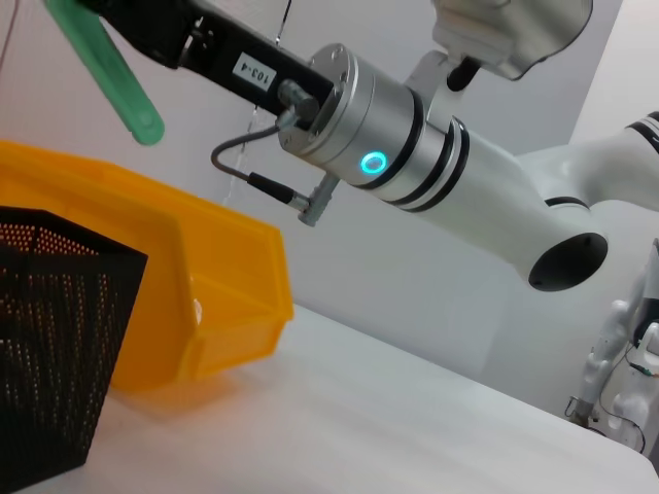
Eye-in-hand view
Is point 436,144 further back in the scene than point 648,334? no
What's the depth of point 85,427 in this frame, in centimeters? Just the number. 30
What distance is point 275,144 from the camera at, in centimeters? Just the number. 87
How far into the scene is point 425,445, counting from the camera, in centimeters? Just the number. 50
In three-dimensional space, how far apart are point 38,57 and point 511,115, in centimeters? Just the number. 53
